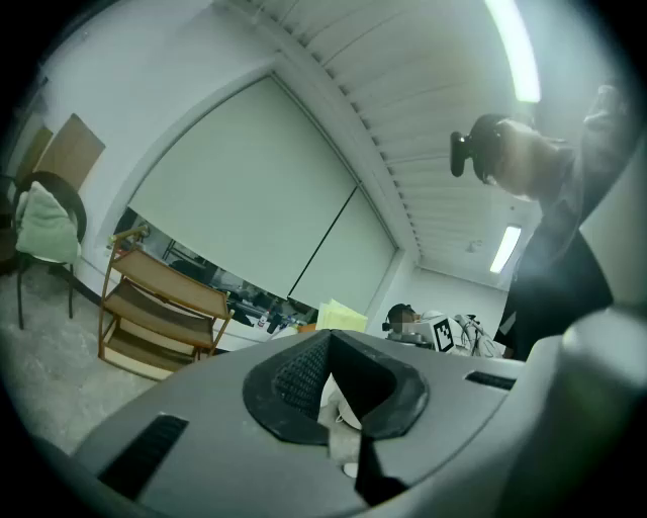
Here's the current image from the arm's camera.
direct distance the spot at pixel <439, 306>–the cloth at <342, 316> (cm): 364
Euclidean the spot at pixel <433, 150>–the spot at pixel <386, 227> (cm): 151
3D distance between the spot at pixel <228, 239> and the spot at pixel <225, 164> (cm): 64
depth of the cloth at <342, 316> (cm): 19
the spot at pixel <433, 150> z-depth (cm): 127
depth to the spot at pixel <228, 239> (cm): 117
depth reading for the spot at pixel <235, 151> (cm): 103
